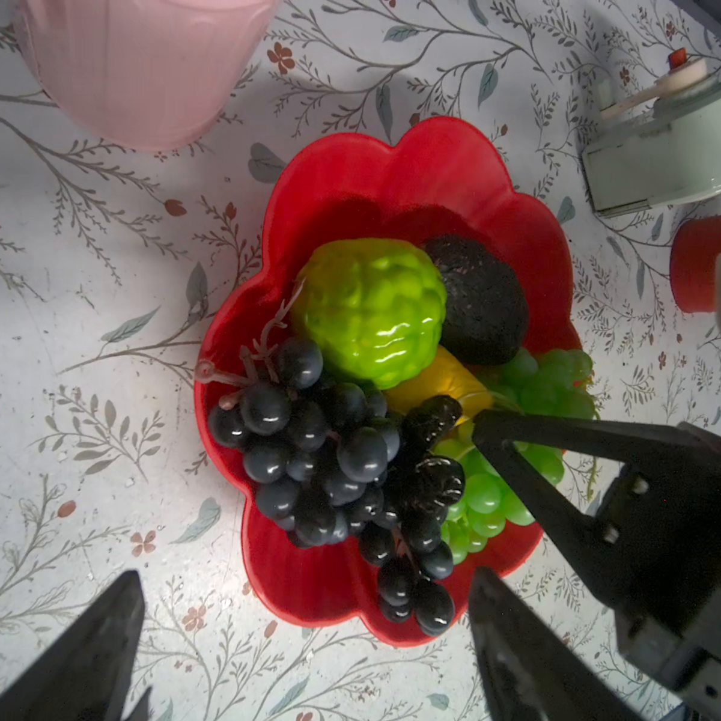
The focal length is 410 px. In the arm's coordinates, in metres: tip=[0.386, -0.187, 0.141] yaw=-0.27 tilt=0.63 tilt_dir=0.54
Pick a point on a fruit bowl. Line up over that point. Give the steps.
Fruit bowl: pixel (413, 169)
Spot straight below the gripper: (188, 462)
Offset right in the image ≈ 0.110 m
Offset up in the image ≈ 0.142 m
Image right, in the arm's axes = (cos(yaw), sin(yaw)) = (cos(-0.27), sin(-0.27)) = (0.964, -0.267)
Image up, in the arm's axes = (-sin(yaw), cos(yaw)) = (0.267, 0.964)
Move = offset right * image right + offset up * image up = 0.110 * (0.964, -0.267) + 0.142 * (0.267, 0.964) = (0.144, 0.108) m
New position = tip + move = (0.386, -0.187) + (0.144, 0.108) = (0.530, -0.079) m
Distance to move = sqrt(0.144^2 + 0.108^2) = 0.180 m
Lined up before the move (within 0.02 m)? 0.180 >= 0.02, so no
